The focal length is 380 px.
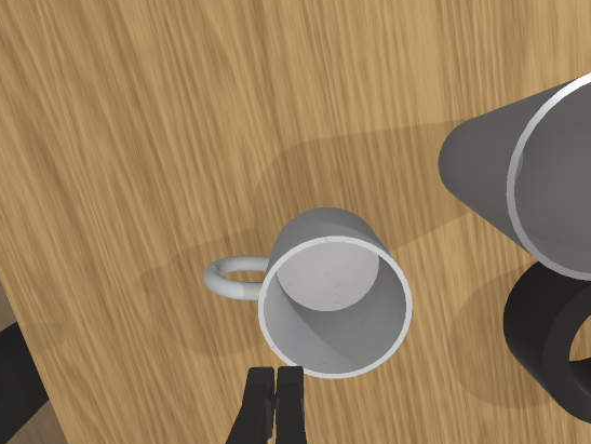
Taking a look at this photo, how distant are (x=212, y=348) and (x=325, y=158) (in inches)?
6.54

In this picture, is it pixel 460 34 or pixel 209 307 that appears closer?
pixel 460 34

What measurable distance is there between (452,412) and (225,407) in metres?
0.18

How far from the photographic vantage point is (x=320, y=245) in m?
0.26

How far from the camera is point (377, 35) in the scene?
236 millimetres

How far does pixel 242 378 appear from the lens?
0.962 ft

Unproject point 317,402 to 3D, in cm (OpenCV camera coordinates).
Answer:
(1.7, 14.2, 29.6)

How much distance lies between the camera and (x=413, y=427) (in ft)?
0.98

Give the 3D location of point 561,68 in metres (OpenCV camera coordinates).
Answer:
(0.172, -0.099, 0.237)

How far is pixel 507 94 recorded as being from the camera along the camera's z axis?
241 mm

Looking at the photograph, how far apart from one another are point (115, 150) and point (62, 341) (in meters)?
0.15

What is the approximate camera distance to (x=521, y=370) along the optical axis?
0.28 metres

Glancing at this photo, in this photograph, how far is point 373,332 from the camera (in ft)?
0.74

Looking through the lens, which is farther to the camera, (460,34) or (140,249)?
(140,249)

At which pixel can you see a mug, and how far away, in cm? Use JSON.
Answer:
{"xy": [324, 294], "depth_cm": 27.1}

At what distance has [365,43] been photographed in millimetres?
237

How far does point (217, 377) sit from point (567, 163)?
0.28 meters

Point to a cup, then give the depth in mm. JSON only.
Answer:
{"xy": [565, 173], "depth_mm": 211}
